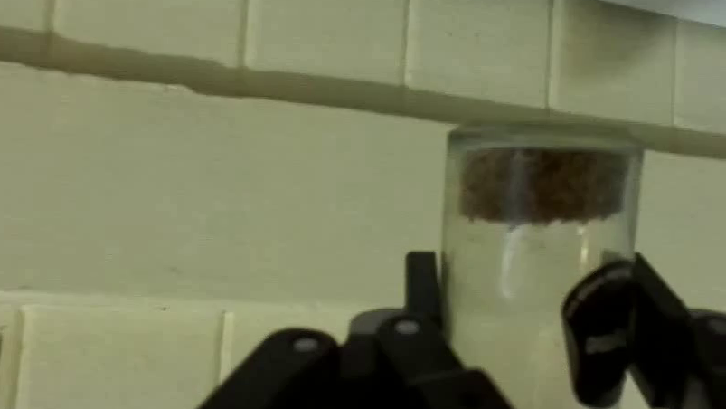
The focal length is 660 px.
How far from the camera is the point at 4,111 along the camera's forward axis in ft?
0.926

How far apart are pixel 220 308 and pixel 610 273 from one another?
0.653 feet

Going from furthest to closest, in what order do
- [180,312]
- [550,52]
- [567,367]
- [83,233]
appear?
[550,52] → [180,312] → [83,233] → [567,367]

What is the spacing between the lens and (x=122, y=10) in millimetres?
313

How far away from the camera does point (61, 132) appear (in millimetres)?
287

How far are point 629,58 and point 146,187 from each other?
27.1cm

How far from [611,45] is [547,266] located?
27.4 centimetres

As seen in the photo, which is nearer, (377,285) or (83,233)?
(83,233)

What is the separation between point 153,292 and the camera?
0.957 ft

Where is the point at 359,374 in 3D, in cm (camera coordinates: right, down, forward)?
(-0.1, 3.0, 11.8)

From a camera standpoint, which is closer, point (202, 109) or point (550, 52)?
point (202, 109)

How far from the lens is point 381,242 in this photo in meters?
0.317

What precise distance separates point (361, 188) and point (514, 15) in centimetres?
13.3

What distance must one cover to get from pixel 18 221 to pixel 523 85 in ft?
0.828

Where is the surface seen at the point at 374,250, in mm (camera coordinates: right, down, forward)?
(6, 22, 316)

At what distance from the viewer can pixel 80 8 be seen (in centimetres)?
30.9

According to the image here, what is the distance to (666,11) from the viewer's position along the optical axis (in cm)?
36.2

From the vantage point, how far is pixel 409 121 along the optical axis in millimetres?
324

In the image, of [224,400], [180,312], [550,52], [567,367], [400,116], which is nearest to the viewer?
[224,400]

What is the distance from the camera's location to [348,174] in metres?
0.315

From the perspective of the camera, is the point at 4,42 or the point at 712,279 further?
the point at 712,279

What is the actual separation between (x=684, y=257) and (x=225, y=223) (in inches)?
9.71

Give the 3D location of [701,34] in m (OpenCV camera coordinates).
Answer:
(0.201, -0.101, 0.387)
